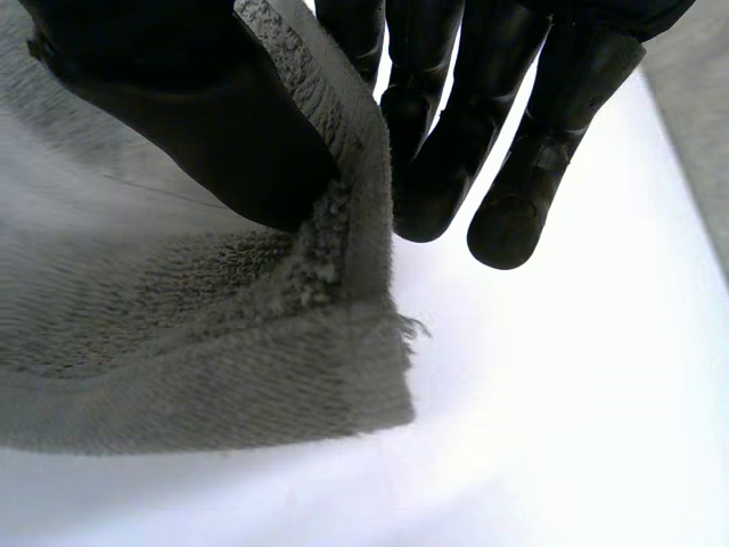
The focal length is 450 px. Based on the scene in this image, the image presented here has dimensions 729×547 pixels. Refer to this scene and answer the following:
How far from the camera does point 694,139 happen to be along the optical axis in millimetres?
562

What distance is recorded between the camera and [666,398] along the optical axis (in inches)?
17.94

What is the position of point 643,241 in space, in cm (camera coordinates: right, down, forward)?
(31.8, -3.2, 50.2)

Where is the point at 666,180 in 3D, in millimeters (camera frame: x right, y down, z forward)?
(382, -111, 555)

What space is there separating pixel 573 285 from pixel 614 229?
0.339 feet

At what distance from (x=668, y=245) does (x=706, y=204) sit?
0.335 feet

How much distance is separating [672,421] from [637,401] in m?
0.053

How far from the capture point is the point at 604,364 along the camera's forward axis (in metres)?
0.428

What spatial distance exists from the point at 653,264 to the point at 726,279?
13.9cm

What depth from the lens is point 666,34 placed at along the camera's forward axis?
569 mm

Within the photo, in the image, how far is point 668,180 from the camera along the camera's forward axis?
55.5 cm

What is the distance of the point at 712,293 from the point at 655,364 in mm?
155

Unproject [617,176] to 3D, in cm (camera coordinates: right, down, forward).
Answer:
(29.5, -10.7, 51.0)

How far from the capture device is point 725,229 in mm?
549

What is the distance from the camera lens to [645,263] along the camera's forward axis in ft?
1.620

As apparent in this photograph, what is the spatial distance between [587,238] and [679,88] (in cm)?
28.7

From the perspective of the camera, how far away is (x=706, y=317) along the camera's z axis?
517 mm

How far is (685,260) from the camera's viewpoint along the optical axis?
52.8 centimetres
